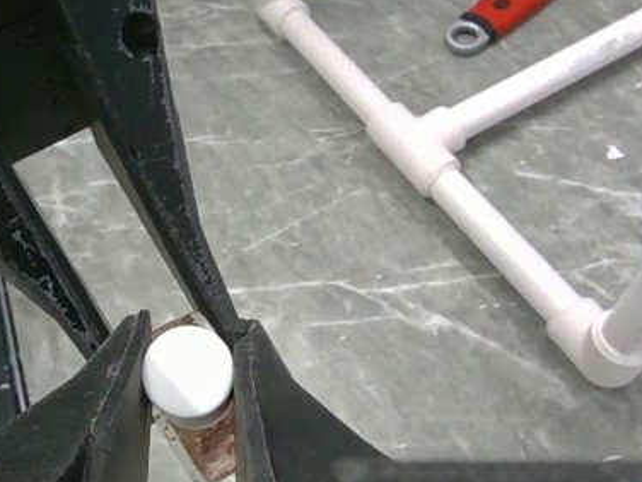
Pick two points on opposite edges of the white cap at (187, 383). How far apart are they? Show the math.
Physical size ~ 1.7 cm
Opposite edges: (187, 325), (187, 428)
Apparent size = 428 - 325 = 103 px
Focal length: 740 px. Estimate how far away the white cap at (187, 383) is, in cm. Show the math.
Distance from the camera = focal length * physical size / apparent size = 740 * 1.7 / 103 = 12.2 cm
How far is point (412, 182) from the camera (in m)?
0.508
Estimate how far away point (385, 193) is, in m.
0.524
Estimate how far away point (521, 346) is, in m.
0.452
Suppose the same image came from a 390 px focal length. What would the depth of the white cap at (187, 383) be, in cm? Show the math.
Distance from the camera = focal length * physical size / apparent size = 390 * 1.7 / 103 = 6.4 cm
